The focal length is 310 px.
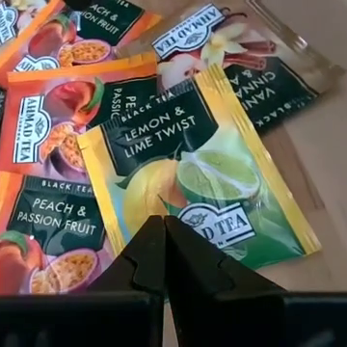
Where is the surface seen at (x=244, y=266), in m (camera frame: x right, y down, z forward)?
(0.015, 0.020, 0.070)

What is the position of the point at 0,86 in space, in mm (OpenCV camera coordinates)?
(-89, -45, 151)

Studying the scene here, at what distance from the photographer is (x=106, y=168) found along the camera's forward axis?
0.121 meters

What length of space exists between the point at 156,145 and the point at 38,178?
0.052 m

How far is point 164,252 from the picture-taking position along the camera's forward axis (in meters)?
0.078

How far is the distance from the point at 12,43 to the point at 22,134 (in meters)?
0.063

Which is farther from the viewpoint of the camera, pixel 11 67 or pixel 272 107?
pixel 11 67

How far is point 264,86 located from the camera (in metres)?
0.125

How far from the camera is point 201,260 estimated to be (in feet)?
0.239

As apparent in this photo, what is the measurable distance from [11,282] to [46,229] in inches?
0.92

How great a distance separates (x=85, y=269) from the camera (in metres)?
0.110

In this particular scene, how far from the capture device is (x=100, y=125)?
129 mm

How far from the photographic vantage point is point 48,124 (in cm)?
13.5

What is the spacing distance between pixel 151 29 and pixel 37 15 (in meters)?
0.071

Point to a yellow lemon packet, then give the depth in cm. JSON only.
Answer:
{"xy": [203, 173], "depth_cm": 11.3}

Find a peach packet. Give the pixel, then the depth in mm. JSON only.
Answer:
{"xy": [41, 236], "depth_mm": 116}

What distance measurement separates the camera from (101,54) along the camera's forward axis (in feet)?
0.477
